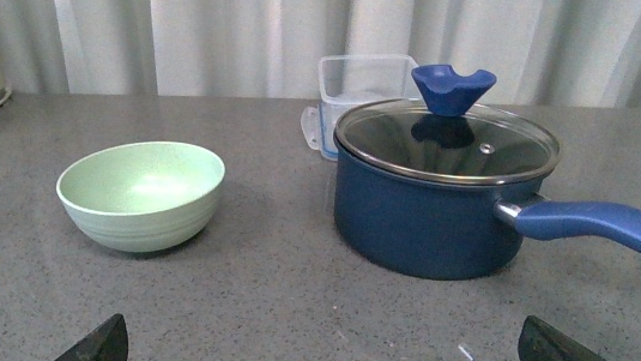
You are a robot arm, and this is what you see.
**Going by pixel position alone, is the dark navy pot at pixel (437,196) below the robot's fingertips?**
no

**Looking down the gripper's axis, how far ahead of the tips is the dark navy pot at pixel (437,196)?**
about 0.209 metres

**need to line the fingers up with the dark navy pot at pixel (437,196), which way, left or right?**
right

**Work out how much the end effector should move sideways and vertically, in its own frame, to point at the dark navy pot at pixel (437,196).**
right 0.101 metres / down 0.076 metres

